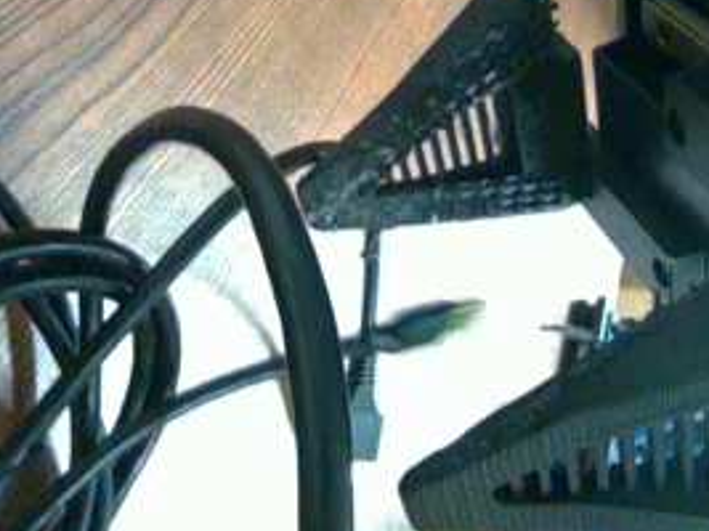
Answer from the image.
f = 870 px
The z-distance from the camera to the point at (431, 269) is 17 inches.
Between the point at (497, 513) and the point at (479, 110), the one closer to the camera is the point at (497, 513).
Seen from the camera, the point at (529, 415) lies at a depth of 5 inches.
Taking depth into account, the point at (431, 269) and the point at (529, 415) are 11 inches apart.
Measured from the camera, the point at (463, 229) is 18 inches away.
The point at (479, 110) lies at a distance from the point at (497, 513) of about 5 inches.
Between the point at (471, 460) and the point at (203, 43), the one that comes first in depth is the point at (471, 460).
